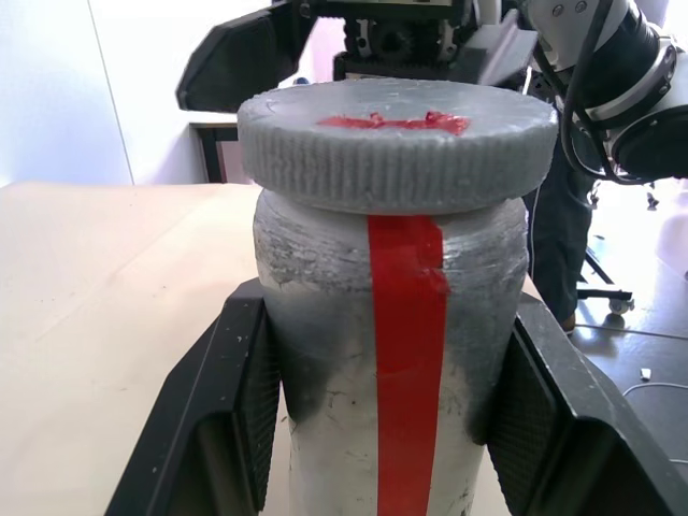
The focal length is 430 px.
Input: 120 millimeters: is point (10, 418) farther than that from the camera?
a) No b) Yes
Output: b
Input: distance point (398, 85) and point (558, 65)
a) 214 millimeters b) 66 millimeters c) 119 millimeters
Output: a
Input: Estimate depth: point (79, 436).
a) 1010 millimeters b) 225 millimeters c) 2140 millimeters d) 477 millimeters
Output: b
Input: Along the viewing direction, how far away is point (398, 85)?
a) 81 millimeters b) 361 millimeters c) 171 millimeters
Output: a
